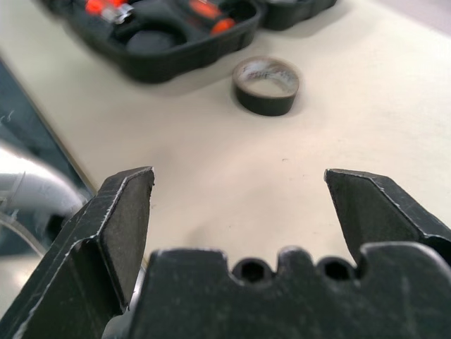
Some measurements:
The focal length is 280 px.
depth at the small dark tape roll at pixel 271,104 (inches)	7.8
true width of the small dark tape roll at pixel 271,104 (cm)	4.9
